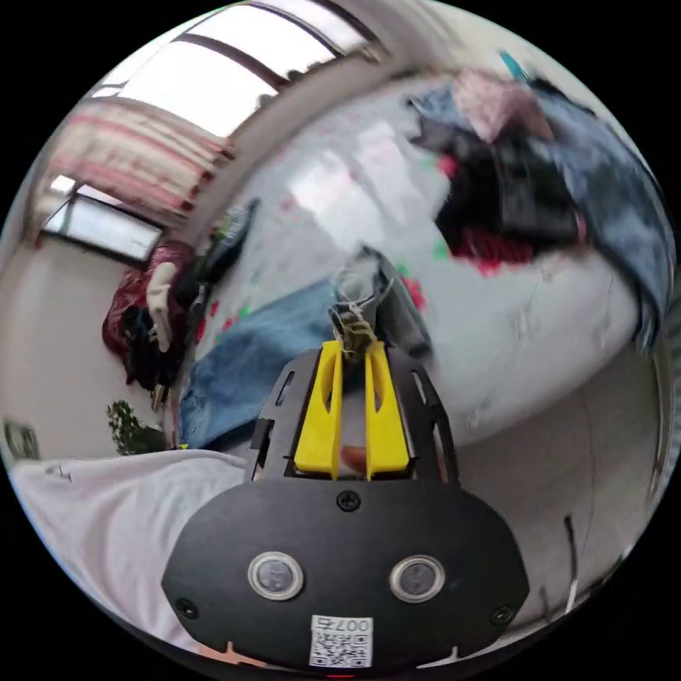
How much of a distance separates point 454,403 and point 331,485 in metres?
0.19

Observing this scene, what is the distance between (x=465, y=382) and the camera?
19.1 centimetres

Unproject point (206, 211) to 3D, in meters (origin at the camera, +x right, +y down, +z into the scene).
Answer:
(-1.194, -1.184, 1.260)

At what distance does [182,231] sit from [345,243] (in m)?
1.97

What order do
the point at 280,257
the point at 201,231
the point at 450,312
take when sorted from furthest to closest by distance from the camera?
the point at 201,231, the point at 280,257, the point at 450,312

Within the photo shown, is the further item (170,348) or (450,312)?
(170,348)

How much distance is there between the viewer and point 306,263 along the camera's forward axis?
39.3 cm

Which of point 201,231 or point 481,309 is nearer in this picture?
point 481,309

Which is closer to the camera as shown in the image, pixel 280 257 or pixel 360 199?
pixel 360 199

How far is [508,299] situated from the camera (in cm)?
17.8

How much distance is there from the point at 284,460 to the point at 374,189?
0.47 metres

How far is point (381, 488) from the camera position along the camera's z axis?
0.05m

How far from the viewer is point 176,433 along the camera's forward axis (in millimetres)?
778

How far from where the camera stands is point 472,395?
0.18m

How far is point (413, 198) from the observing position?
0.929 ft

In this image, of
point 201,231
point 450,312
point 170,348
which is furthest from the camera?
point 201,231

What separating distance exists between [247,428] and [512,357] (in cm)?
46.4

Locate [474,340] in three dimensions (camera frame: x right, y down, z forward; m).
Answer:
(0.147, -0.007, 0.194)

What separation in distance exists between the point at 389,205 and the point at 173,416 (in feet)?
4.43

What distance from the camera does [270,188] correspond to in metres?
0.72

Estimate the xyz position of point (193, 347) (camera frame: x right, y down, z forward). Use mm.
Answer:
(-682, 0, 765)

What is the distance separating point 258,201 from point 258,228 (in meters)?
0.27

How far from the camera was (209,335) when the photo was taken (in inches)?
25.59
